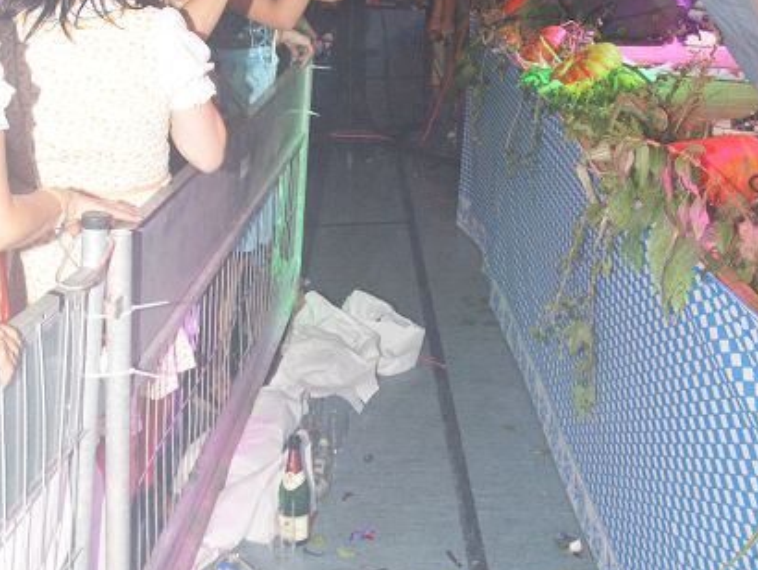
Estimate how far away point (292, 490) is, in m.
3.30
